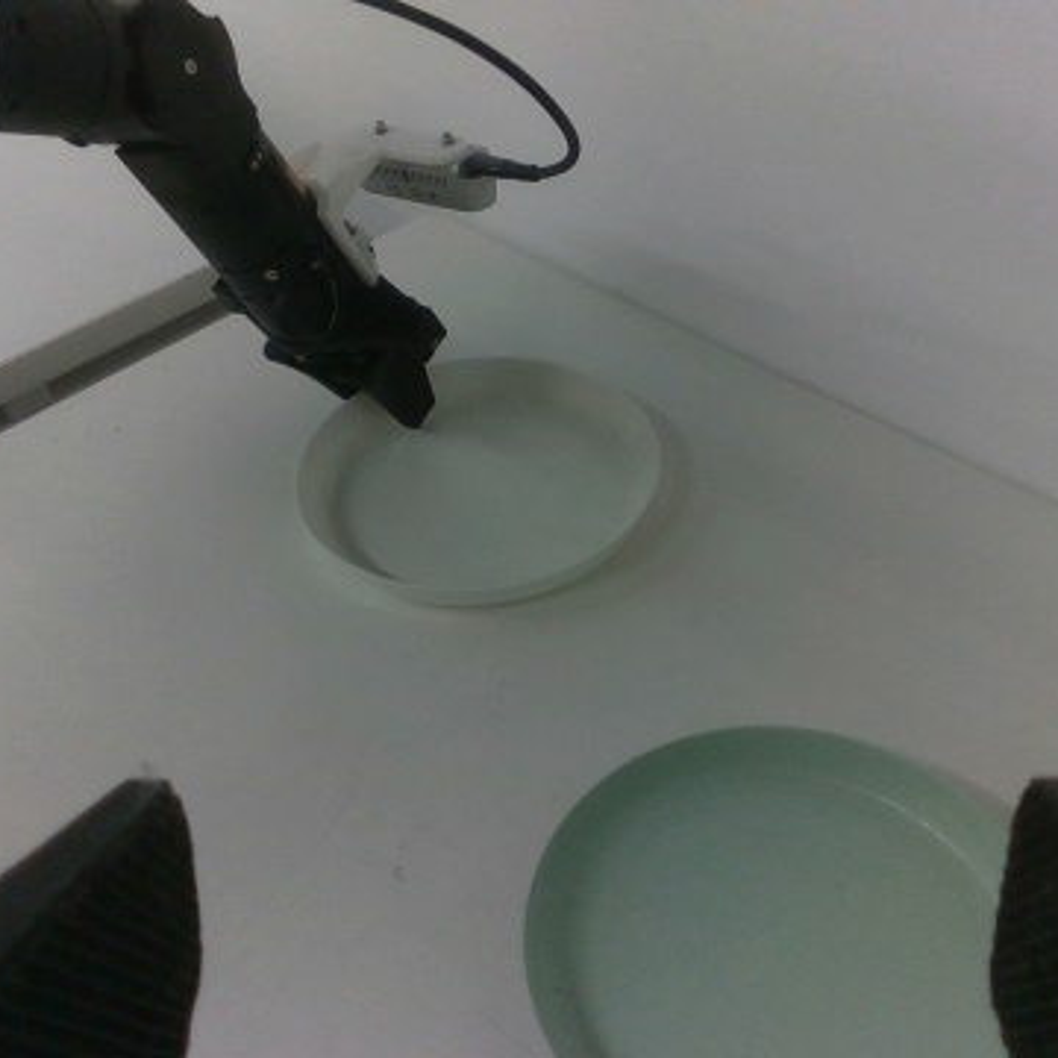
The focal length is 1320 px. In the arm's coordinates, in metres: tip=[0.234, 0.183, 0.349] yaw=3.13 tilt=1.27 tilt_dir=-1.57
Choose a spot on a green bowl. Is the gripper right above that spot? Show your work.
Green bowl: pixel (783, 880)
Going straight down, the gripper lands: below the picture
Offset right in the picture ≈ 0.071 m
Offset up in the picture ≈ 0.247 m
Picture right, in the arm's axes = (cos(yaw), sin(yaw)) = (cos(3.13), sin(3.13)) = (-1.000, 0.012)
Picture up, in the arm's axes = (-sin(yaw), cos(yaw)) = (-0.012, -1.000)
Move = offset right · picture right + offset up · picture up = 0.071 · (-1.000, 0.012) + 0.247 · (-0.012, -1.000) = (-0.074, -0.246) m
Target = tip + move = (0.234, 0.183) + (-0.074, -0.246) = (0.160, -0.063) m
Distance to move = √((-0.074)² + (-0.246)²) = 0.257 m
Lined up (within 0.02 m)? 0.257 ≥ 0.02, so no
